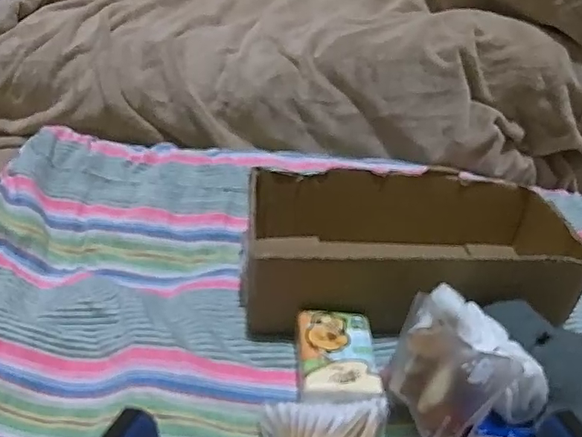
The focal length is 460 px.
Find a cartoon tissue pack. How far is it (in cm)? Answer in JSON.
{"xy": [336, 357], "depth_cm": 26.1}
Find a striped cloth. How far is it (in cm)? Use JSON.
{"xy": [65, 342], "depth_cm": 27.6}
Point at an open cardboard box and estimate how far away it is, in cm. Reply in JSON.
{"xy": [408, 268], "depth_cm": 28.1}
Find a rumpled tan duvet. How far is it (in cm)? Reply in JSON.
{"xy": [318, 59], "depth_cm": 48.4}
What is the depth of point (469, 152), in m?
0.496
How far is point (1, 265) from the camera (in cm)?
30.3
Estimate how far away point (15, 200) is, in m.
0.327
